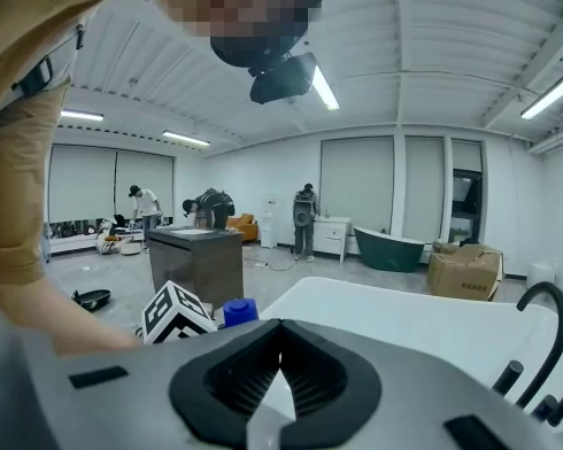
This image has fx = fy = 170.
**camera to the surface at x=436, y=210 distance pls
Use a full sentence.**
The distance between the camera and the surface at x=436, y=210 comes out to 263 cm.

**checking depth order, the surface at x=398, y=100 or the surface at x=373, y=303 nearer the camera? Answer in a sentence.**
In the comparison between the surface at x=398, y=100 and the surface at x=373, y=303, the closer to the camera is the surface at x=373, y=303.

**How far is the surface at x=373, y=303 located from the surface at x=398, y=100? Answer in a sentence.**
The 3D distance between the surface at x=373, y=303 and the surface at x=398, y=100 comes to 324 cm.

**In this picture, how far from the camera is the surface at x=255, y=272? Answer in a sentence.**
In this image, the depth of the surface at x=255, y=272 is roughly 247 cm.

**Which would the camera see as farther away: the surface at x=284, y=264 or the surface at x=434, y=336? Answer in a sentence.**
Of the surface at x=284, y=264 and the surface at x=434, y=336, the more distant from the viewpoint is the surface at x=284, y=264.

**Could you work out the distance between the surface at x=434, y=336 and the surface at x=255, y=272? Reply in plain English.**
Straight-line distance, the surface at x=434, y=336 to the surface at x=255, y=272: 223 cm.

